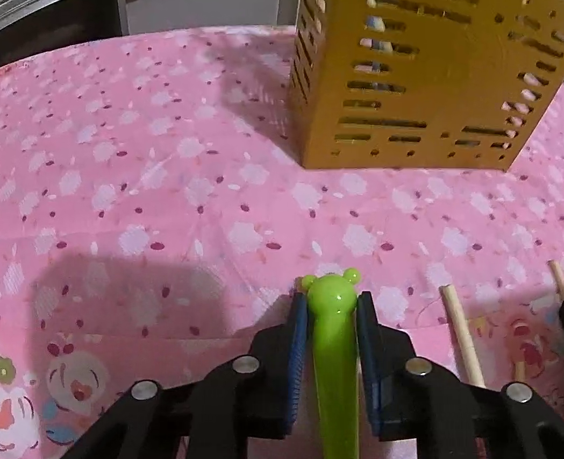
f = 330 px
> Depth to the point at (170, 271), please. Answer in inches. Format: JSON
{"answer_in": 5.3}
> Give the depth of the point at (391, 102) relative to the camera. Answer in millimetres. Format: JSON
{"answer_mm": 145}
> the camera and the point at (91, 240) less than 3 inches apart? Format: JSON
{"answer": false}
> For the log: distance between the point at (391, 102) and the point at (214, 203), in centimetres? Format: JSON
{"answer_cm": 9.7}
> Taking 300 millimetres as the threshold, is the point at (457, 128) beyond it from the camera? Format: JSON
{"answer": false}
